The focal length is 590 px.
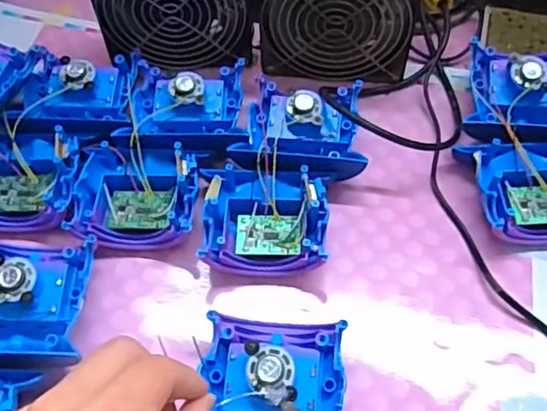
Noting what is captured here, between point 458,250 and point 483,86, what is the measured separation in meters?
0.14

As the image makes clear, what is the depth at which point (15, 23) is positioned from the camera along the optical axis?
1.788ft

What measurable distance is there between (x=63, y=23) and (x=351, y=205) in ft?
1.05

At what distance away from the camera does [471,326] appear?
1.250ft

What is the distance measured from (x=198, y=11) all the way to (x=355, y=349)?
27.7cm

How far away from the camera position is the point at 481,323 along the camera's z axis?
383 mm

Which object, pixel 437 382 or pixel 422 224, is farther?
pixel 422 224

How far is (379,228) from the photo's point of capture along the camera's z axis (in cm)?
42.1

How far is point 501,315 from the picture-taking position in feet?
1.25

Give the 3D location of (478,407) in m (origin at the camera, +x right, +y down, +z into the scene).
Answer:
(0.121, 0.119, 0.352)

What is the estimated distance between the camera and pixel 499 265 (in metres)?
0.40

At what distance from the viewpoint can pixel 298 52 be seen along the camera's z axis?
1.564 feet

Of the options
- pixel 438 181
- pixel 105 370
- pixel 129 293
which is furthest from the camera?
pixel 438 181

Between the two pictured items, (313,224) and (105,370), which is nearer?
(105,370)

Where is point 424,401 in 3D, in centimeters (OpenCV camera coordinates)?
(9.0, 11.5, 35.4)

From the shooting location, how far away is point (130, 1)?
17.88 inches

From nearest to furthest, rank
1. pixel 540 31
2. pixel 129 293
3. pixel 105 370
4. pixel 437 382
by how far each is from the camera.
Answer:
pixel 105 370 < pixel 437 382 < pixel 129 293 < pixel 540 31

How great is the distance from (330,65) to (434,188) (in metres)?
0.13

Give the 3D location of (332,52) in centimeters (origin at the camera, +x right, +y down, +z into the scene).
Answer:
(4.8, -12.3, 47.3)

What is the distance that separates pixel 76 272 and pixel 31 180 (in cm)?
8.9

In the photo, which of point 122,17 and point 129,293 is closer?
point 129,293

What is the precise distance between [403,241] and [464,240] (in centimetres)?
4.3

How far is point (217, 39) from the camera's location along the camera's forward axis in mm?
481
